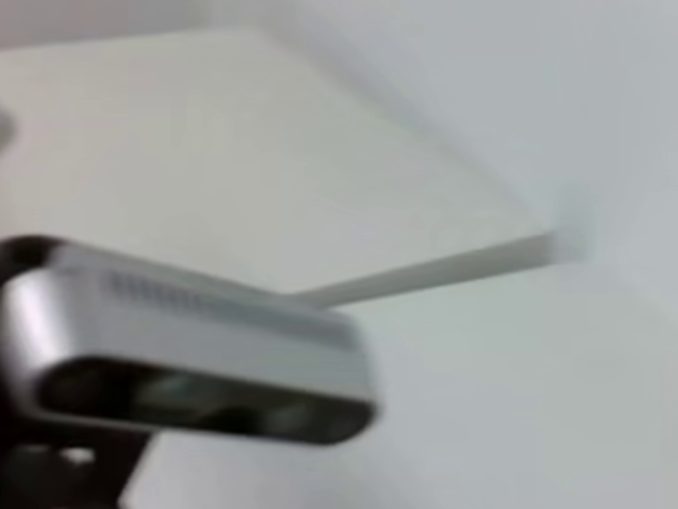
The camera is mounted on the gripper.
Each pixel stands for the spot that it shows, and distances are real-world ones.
(1) The spot at pixel 560,208 is how far from the spot at pixel 571,230?
Solution: 0.8 inches
(2) Camera distance of the spot at pixel 580,258?
(A) 17.4 inches (B) 35.1 inches (C) 8.6 inches (D) 4.2 inches
Solution: (B) 35.1 inches
(3) How far away from the viewer does the spot at pixel 571,230 sit?
(A) 16.4 inches (B) 7.6 inches (C) 35.3 inches (D) 3.6 inches
Solution: (C) 35.3 inches
(4) How far away does the spot at pixel 560,208 sit from the point where this was shot?
(A) 22.1 inches (B) 35.6 inches
Solution: (B) 35.6 inches
(5) Distance from the spot at pixel 217,73 to the spot at pixel 406,187?
(A) 1.2 inches (B) 5.6 inches (C) 2.6 inches (D) 12.2 inches
Solution: (D) 12.2 inches
(6) Now determine: the spot at pixel 217,73 or the spot at pixel 549,398, which is farther from the camera?
(A) the spot at pixel 217,73 (B) the spot at pixel 549,398
Solution: (A) the spot at pixel 217,73
(7) Work out how far the spot at pixel 406,187 is from the camera's viewpoint.
(A) 57.5 inches (B) 39.2 inches
Solution: (B) 39.2 inches
